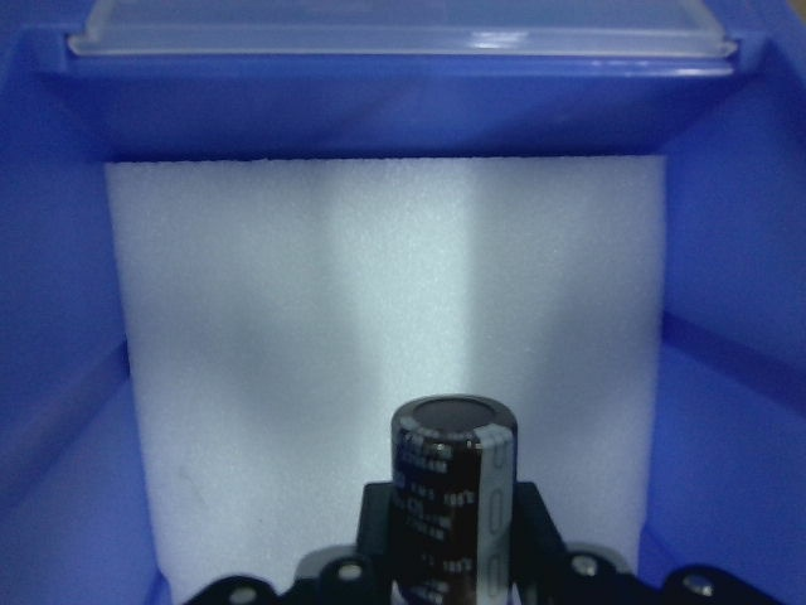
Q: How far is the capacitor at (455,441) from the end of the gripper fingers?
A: 3.8 centimeters
